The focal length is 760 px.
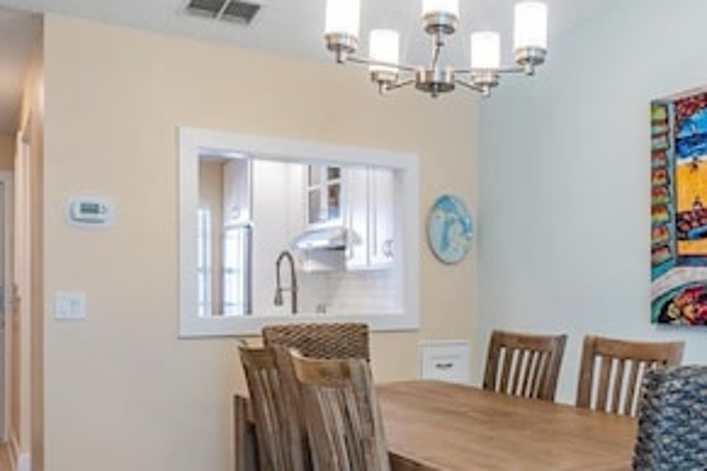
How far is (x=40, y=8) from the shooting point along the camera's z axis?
369 centimetres

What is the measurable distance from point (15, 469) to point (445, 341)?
290 centimetres

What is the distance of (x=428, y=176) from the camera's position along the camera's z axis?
4.48 meters

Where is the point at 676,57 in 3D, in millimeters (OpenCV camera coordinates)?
(1411, -777, 3230)

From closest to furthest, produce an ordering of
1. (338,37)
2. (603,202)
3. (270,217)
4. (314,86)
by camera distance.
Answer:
(338,37) < (603,202) < (314,86) < (270,217)

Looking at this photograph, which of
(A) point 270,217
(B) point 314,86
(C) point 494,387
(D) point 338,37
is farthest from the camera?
(A) point 270,217

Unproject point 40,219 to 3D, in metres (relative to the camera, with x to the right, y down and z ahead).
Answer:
(-1.39, -0.05, 3.76)

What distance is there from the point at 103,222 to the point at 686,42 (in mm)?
2725

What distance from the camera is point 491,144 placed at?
177 inches

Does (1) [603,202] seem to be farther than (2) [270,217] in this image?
No

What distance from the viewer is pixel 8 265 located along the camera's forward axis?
241 inches

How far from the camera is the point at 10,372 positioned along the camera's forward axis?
237 inches

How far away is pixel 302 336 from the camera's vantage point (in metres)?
3.37

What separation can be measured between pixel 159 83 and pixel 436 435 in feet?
8.22

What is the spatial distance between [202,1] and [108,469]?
7.14ft

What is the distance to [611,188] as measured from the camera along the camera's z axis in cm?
354

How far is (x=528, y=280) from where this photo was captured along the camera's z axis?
4.08 m

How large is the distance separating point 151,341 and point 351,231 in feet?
5.49

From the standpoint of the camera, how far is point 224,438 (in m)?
3.90

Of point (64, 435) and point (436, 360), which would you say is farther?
point (436, 360)

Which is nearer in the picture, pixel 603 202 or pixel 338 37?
pixel 338 37

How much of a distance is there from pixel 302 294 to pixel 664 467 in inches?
193

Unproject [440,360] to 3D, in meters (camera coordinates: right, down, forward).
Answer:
(0.52, 0.74, 4.41)
